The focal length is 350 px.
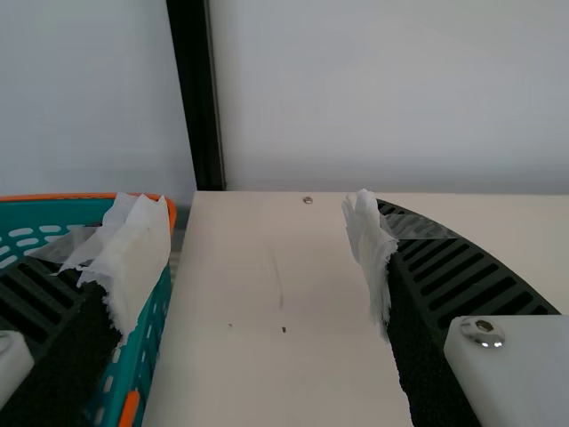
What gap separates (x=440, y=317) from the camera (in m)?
0.076

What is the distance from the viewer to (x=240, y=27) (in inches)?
16.56

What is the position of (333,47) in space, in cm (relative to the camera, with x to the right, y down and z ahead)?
(6.3, -20.4, 44.1)

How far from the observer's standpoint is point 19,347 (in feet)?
0.219

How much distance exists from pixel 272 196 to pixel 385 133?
0.640 ft

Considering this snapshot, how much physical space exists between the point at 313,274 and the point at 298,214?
4.08 inches

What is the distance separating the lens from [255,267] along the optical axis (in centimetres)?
43.7

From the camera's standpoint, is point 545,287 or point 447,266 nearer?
point 447,266

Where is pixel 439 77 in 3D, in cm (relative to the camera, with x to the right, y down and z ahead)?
(21.0, -17.6, 46.6)

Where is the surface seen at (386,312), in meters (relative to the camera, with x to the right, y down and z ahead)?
(0.029, 0.030, 0.098)

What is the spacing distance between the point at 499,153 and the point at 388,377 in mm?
401

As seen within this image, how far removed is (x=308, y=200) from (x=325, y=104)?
0.465ft

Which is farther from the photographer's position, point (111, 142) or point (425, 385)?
point (111, 142)

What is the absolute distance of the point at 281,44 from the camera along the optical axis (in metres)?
0.437

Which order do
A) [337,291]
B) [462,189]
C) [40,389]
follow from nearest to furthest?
[40,389], [337,291], [462,189]

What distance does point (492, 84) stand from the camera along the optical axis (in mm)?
471

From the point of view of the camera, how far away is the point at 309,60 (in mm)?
451

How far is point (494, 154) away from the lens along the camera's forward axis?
1.793 ft

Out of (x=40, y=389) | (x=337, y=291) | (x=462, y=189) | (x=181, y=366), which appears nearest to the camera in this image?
(x=40, y=389)

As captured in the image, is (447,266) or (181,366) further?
(181,366)

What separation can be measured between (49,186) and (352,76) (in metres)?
0.525

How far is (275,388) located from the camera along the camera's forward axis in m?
0.339

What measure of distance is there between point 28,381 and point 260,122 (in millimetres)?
470
